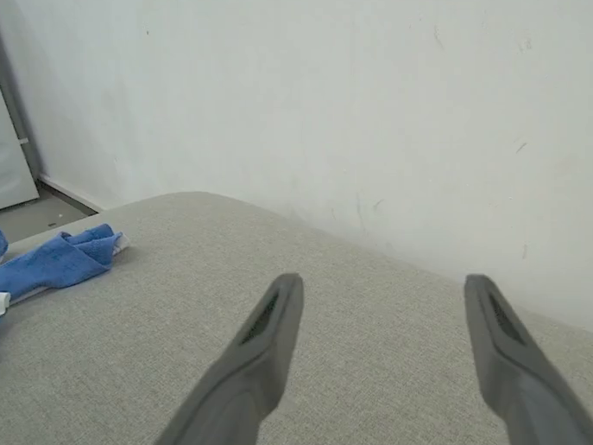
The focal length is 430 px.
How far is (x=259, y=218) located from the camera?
61.3 centimetres

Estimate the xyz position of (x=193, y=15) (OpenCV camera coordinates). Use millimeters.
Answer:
(-168, -351, 807)

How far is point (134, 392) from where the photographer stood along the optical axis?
31.1cm

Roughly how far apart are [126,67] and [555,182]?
0.949m

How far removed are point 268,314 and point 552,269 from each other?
471mm

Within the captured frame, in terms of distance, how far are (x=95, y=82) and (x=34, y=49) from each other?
15.36 inches

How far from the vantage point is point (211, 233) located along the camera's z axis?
21.81 inches

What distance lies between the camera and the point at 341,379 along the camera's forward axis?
11.57 inches

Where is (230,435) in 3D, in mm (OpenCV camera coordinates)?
(-11, 35, 71)

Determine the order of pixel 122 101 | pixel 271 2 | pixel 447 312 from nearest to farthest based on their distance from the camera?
pixel 447 312 → pixel 271 2 → pixel 122 101

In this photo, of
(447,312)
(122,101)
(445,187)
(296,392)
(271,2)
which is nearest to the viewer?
(296,392)

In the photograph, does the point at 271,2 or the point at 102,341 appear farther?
the point at 271,2

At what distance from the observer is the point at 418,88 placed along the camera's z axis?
1.717 ft

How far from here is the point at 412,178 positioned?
1.880ft

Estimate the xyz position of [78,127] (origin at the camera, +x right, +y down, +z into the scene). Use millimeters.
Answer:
(-623, -272, 1417)

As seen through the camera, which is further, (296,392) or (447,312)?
(447,312)

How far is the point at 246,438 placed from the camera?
0.243 feet

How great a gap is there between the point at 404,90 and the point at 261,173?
13.94 inches

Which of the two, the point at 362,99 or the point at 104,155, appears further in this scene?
the point at 104,155

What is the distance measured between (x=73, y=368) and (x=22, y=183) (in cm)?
161.1

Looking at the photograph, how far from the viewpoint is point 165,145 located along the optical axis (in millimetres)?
1058

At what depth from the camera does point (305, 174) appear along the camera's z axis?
29.02 inches

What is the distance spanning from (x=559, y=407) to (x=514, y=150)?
45.3 cm
